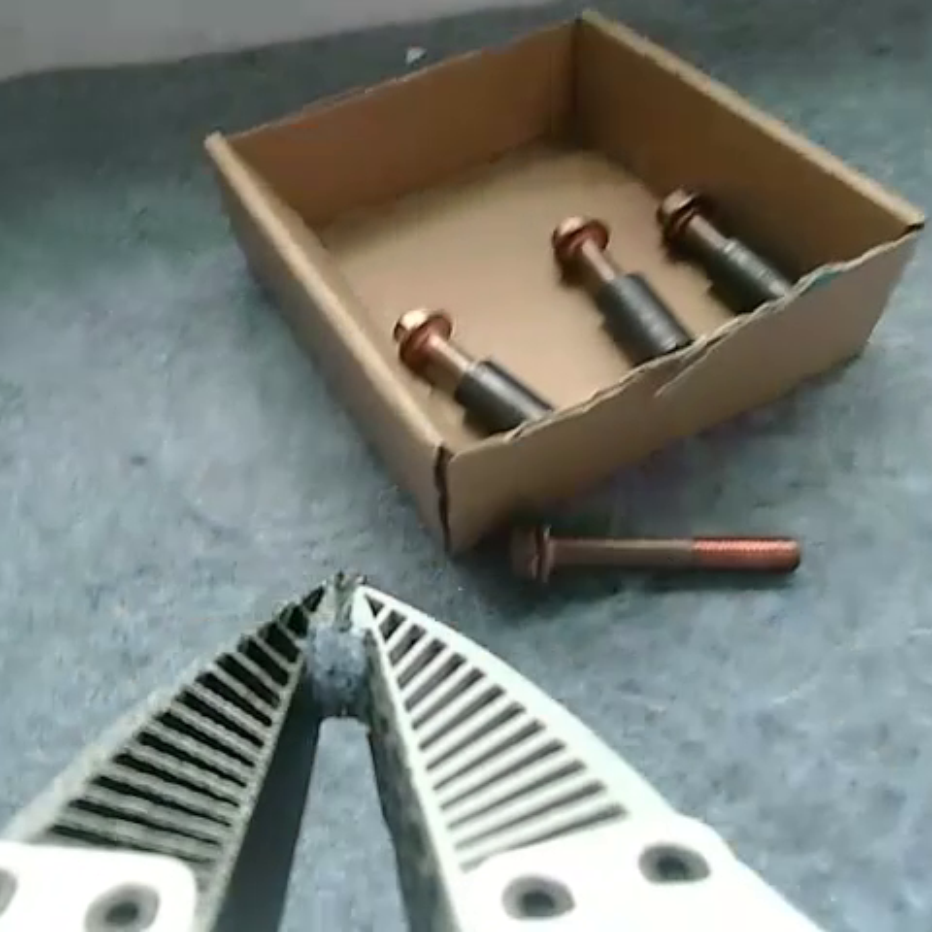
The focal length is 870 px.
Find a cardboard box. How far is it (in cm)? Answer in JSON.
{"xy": [420, 189], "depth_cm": 34.1}
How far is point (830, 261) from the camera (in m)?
0.265
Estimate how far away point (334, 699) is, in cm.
11.2
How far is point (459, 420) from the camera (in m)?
0.266
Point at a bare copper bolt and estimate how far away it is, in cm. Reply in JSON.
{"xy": [540, 554], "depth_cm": 22.4}
